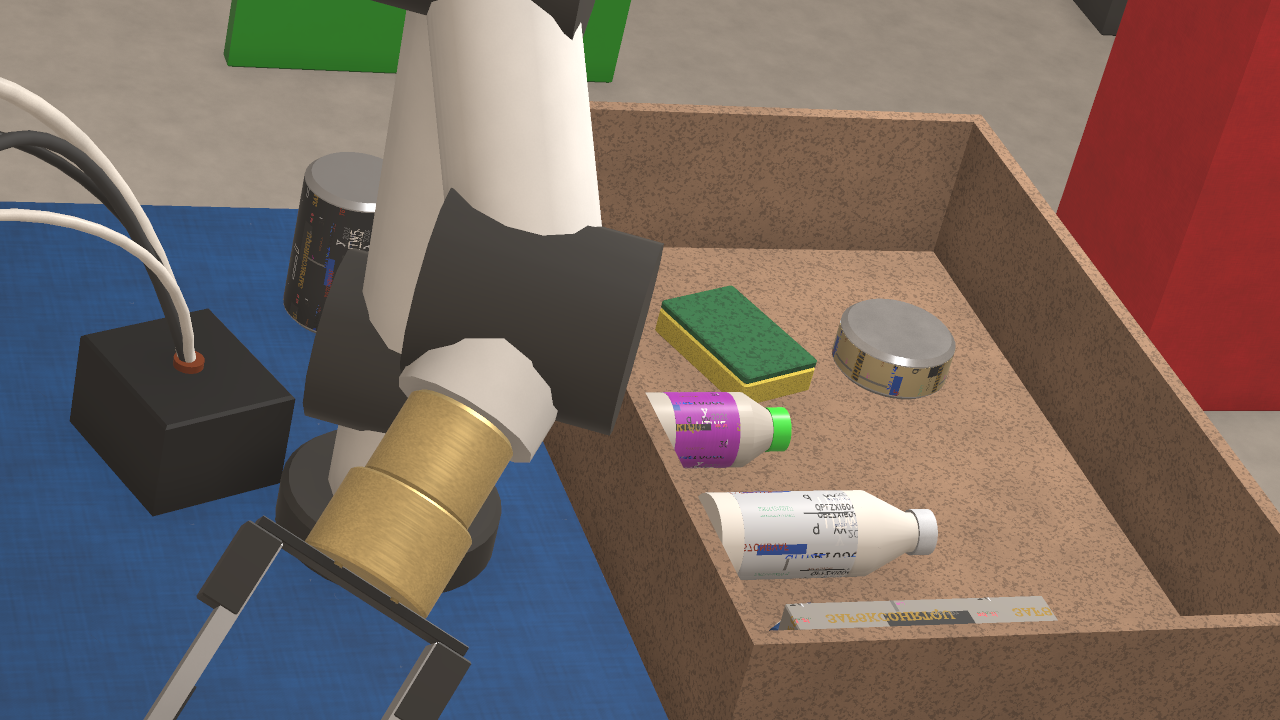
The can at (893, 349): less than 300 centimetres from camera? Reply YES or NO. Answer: YES
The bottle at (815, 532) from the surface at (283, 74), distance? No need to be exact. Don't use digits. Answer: two hundred fifty-five centimetres
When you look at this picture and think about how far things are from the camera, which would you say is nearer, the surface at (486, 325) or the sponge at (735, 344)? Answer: the surface at (486, 325)
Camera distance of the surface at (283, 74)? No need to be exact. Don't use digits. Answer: four hundred twenty-seven centimetres
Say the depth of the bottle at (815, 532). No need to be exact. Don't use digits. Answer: one hundred eighty-six centimetres
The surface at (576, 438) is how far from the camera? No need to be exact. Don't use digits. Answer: one hundred ninety centimetres
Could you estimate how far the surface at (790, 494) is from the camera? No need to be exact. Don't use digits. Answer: one hundred eighty-seven centimetres
